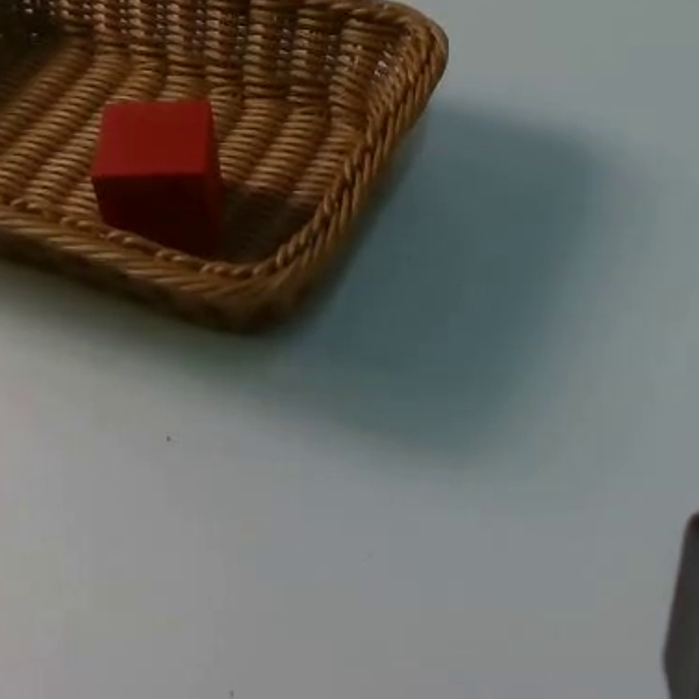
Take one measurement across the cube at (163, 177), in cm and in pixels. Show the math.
Actual size ~ 5.7 cm
Edges: (91, 177), (219, 177)
Apparent size = 219 - 91 = 128 px
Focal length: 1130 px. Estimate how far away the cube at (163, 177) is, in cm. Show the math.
Distance = focal length * actual size / apparent size = 1130 * 5.7 / 128 = 50.3 cm
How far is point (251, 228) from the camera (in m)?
0.545
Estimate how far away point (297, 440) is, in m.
0.472
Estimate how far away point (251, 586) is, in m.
0.431
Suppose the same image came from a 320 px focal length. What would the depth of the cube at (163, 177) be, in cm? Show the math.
Distance = focal length * actual size / apparent size = 320 * 5.7 / 128 = 14.2 cm
